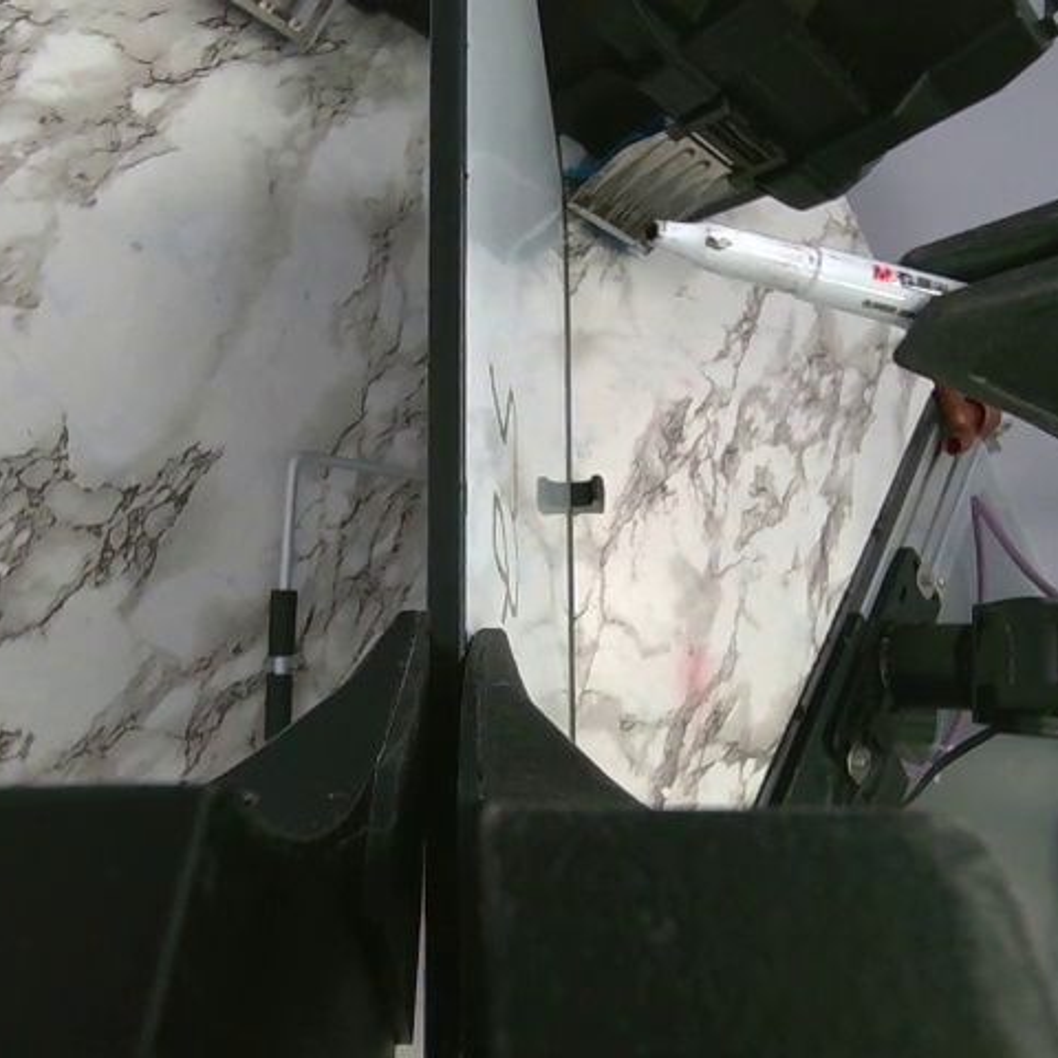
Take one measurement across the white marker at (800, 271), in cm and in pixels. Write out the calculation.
Actual size ≈ 5.1 cm
Edges: (648, 233), (926, 303)
Apparent size = √((926 - 648)² + (303 - 233)²) = 287 px
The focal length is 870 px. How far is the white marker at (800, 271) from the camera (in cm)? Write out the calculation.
Depth = focal length · actual size / apparent size = 870 · 5.1 / 287 = 15.5 cm
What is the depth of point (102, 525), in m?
0.307
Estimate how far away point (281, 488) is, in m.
0.352
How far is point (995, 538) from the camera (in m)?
0.810
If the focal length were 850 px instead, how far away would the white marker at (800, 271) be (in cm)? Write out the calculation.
Depth = focal length · actual size / apparent size = 850 · 5.1 / 287 = 15.1 cm
